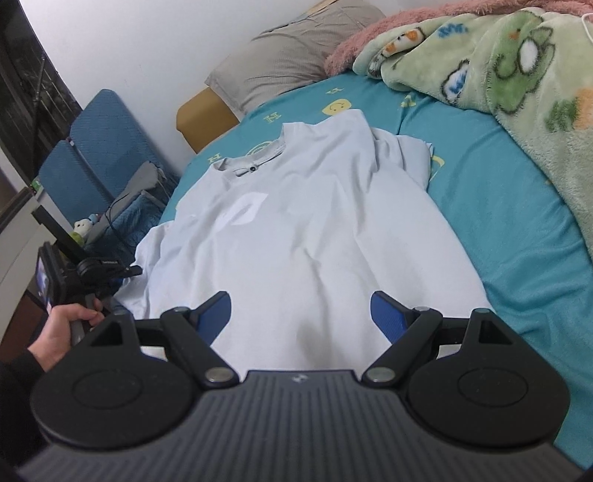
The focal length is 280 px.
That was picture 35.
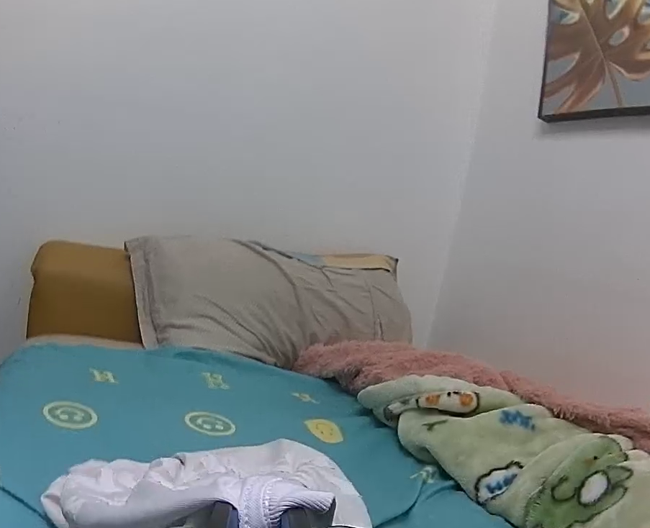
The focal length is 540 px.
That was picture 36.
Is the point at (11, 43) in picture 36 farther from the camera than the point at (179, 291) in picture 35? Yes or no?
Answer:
Yes
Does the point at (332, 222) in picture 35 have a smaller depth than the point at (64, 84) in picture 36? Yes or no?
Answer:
Yes
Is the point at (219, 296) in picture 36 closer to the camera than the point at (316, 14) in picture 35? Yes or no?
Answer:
No
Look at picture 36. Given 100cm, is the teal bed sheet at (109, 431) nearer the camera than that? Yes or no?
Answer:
Yes
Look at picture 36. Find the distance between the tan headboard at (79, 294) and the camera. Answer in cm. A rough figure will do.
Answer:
110cm
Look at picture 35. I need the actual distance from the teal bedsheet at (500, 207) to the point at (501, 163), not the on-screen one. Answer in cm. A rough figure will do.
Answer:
7cm
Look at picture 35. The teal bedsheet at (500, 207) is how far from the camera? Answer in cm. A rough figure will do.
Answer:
22cm
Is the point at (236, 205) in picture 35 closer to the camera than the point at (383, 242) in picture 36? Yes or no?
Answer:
Yes
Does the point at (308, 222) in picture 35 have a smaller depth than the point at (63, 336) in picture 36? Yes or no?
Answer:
Yes
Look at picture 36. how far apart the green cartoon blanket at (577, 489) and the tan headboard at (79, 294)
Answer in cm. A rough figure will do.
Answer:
103cm
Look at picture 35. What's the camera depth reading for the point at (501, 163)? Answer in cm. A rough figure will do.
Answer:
25cm
